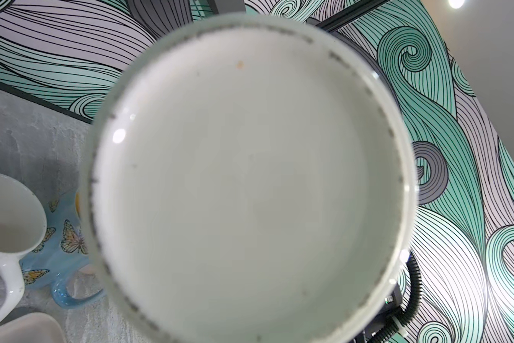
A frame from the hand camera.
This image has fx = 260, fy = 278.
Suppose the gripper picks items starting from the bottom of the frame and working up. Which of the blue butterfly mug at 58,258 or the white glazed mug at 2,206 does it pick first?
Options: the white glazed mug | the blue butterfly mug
the blue butterfly mug
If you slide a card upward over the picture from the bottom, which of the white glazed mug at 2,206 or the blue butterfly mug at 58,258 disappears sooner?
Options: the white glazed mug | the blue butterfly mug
the blue butterfly mug
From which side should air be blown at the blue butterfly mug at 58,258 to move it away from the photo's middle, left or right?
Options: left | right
right
